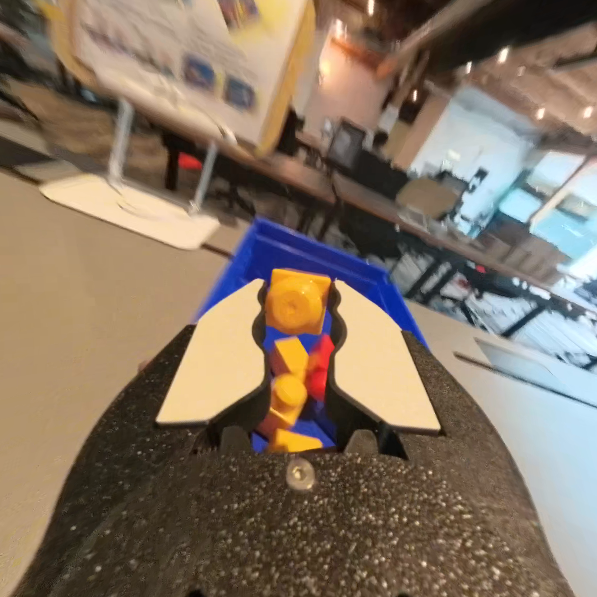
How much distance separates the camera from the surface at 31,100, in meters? Looks like 2.735 m.
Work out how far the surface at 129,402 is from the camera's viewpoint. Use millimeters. Estimated at 65 mm.
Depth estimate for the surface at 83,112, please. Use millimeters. Around 3123 mm.
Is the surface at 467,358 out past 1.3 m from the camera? no
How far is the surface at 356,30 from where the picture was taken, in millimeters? About 4881 mm from the camera.
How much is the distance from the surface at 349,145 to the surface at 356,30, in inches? About 194.3 in.
